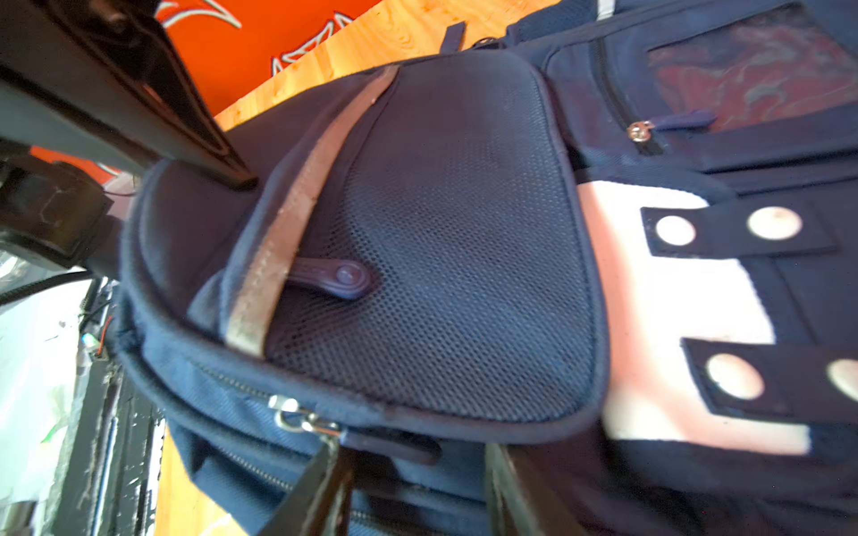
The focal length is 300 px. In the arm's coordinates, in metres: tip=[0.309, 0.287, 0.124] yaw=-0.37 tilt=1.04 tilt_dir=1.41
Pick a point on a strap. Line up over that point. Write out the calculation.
Strap: pixel (272, 261)
Going straight down, the gripper lands at: (415, 429)
Offset right in the picture ≈ -0.026 m
Offset up in the picture ≈ 0.037 m
Picture right, in the arm's axes = (cos(yaw), sin(yaw)) = (cos(-0.37), sin(-0.37)) = (0.932, -0.362)
Picture up, in the arm's axes = (-sin(yaw), cos(yaw)) = (0.362, 0.932)
Move = offset right × picture right + offset up × picture up = -0.026 × (0.932, -0.362) + 0.037 × (0.362, 0.932) = (-0.011, 0.044) m
Target = tip + move = (0.309, 0.287) + (-0.011, 0.044) = (0.298, 0.331) m
Distance to move = √((-0.011)² + 0.044²) = 0.045 m
Lined up to begin with (within 0.02 m)? 0.045 ≥ 0.02, so no
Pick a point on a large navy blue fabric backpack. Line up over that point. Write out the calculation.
Large navy blue fabric backpack: pixel (537, 246)
Going straight down, the gripper lands at: (415, 429)
Offset right in the picture ≈ 0.047 m
Offset up in the picture ≈ 0.054 m
Picture right, in the arm's axes = (cos(yaw), sin(yaw)) = (cos(-0.37), sin(-0.37)) = (0.932, -0.362)
Picture up, in the arm's axes = (-sin(yaw), cos(yaw)) = (0.362, 0.932)
Move = offset right × picture right + offset up × picture up = 0.047 × (0.932, -0.362) + 0.054 × (0.362, 0.932) = (0.063, 0.033) m
Target = tip + move = (0.309, 0.287) + (0.063, 0.033) = (0.372, 0.320) m
Distance to move = √(0.063² + 0.033²) = 0.071 m
Lined up to begin with (within 0.02 m)? 0.071 ≥ 0.02, so no
